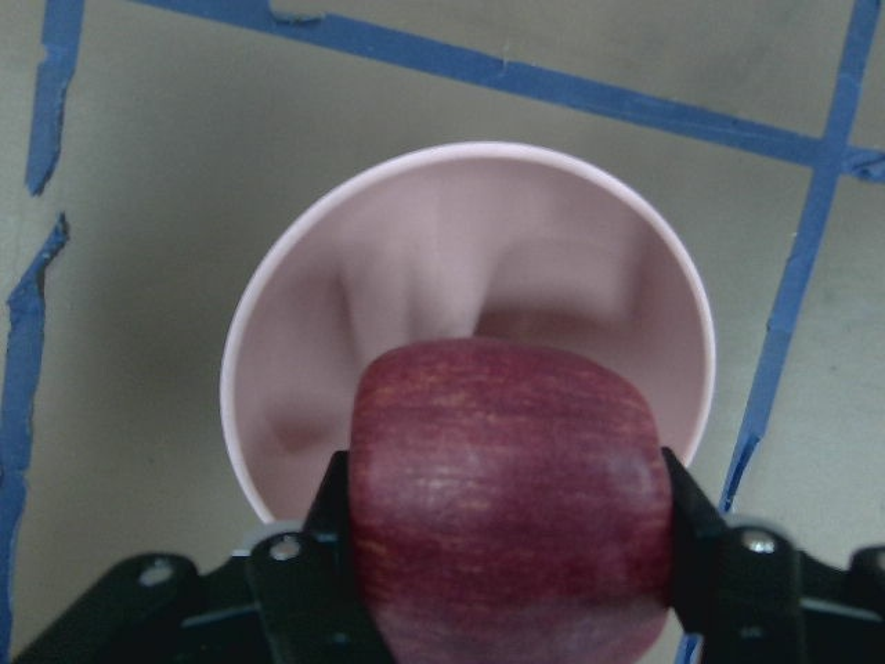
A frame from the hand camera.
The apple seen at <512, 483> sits 3.5 centimetres from the gripper's fingertips.
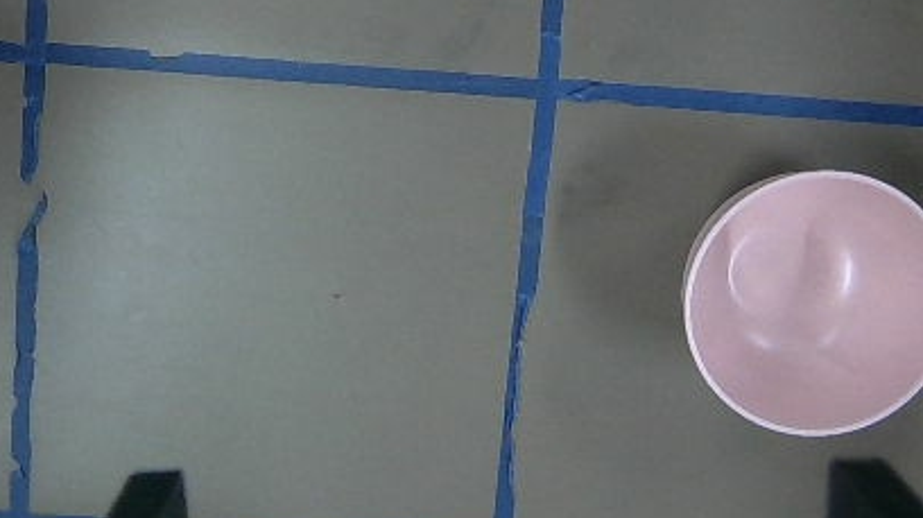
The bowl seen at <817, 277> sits 39.3 centimetres from the gripper's fingertips.
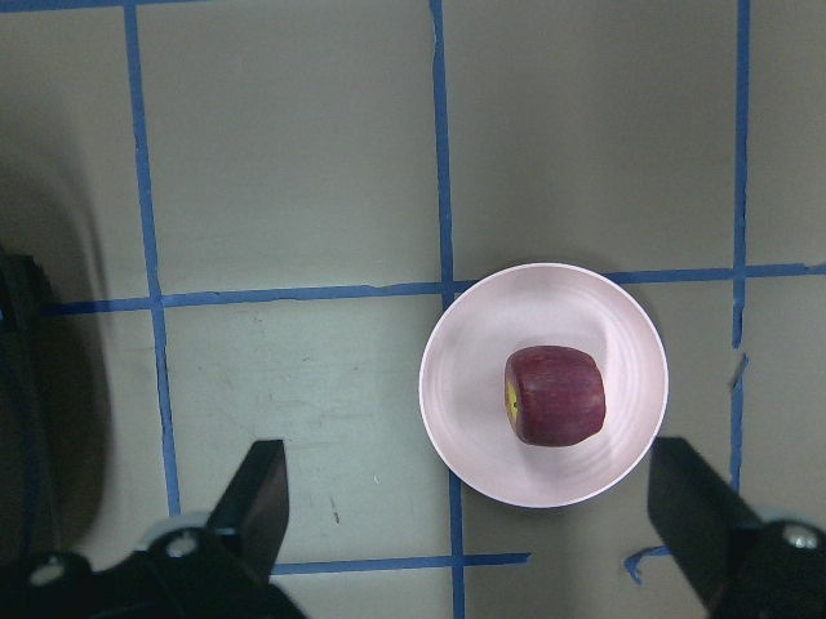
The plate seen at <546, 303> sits 34.5 centimetres from the gripper's fingertips.
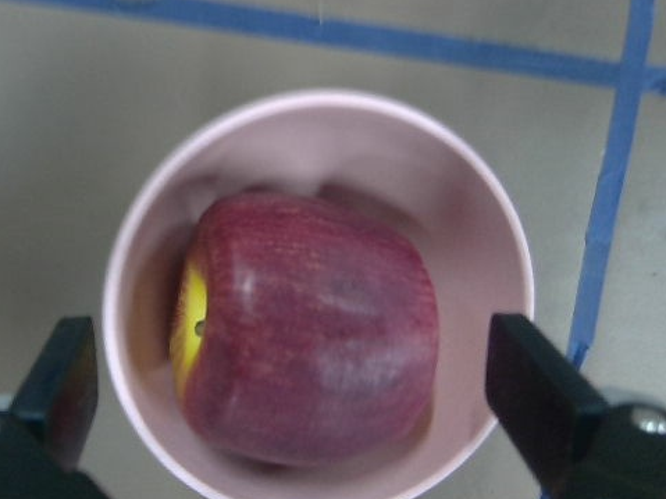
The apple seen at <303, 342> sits 0.8 centimetres from the gripper's fingertips.
